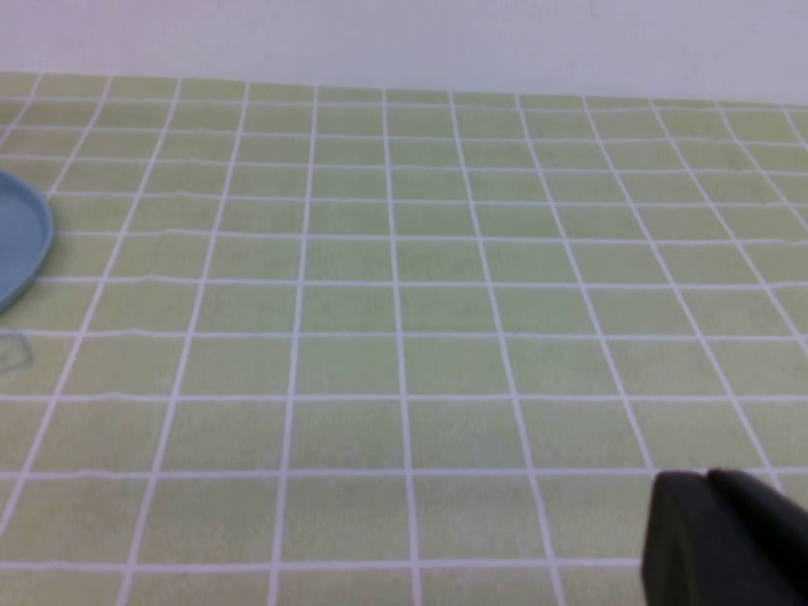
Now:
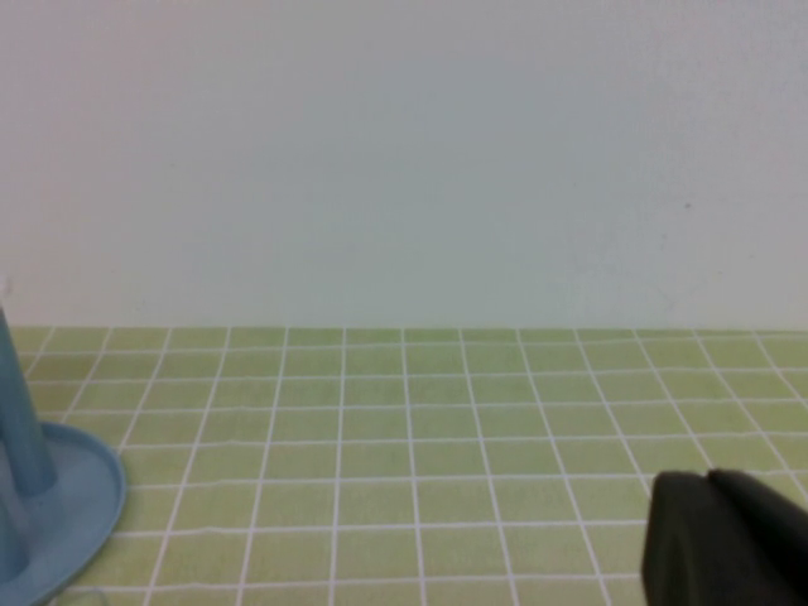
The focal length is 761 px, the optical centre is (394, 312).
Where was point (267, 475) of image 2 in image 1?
[221, 228]
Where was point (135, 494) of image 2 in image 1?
[66, 240]
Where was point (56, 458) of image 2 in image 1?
out of view
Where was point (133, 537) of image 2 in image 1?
[62, 282]
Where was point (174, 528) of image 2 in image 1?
[112, 275]
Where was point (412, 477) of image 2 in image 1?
[391, 236]
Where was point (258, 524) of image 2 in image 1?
[210, 275]
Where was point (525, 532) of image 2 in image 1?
[518, 293]
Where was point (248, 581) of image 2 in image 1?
[197, 330]
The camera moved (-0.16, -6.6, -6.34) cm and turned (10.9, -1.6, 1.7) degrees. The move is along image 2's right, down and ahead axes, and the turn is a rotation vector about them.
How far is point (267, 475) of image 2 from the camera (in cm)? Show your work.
Match in image 1: (221, 228)
Lens distortion: small
Corrected for the turn = (221, 228) rotated by (-10.9, 1.6, -1.7) degrees = (243, 378)
Parallax in y = 378 - 475 = -97 px
Pixels from centre = 378 - 312 = 66 px
Depth = (focal length · move down - pixels from centre · move ahead) / parallax = (761 · (-6.6) - 66 · (-6.34)) / (-97) = (-5022.6 - (-418.44)) / (-97) = -4604.16 / (-97) = 47.5 cm
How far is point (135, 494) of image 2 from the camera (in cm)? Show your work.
Match in image 1: (66, 240)
Lens distortion: small
Corrected for the turn = (66, 240) rotated by (-10.9, 1.6, -1.7) degrees = (91, 395)
Parallax in y = 395 - 494 = -99 px
Pixels from centre = 395 - 312 = 83 px
Depth = (focal length · move down - pixels from centre · move ahead) / parallax = (761 · (-6.6) - 83 · (-6.34)) / (-99) = (-5022.6 - (-526.22)) / (-99) = -4496.38 / (-99) = 45.4 cm
